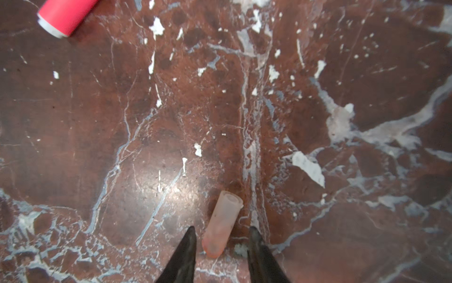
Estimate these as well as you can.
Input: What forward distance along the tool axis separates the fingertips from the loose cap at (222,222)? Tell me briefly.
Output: About 0.8 cm along the axis.
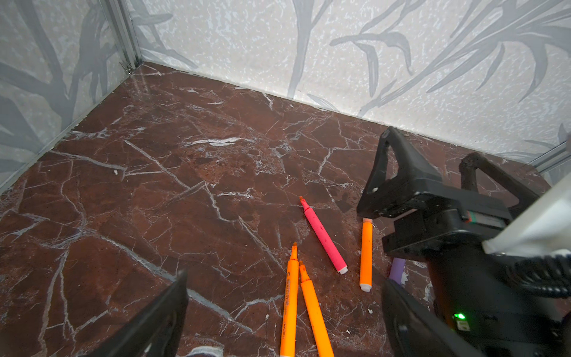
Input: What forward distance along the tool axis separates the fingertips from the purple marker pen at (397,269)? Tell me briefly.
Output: About 14.4 cm along the axis.
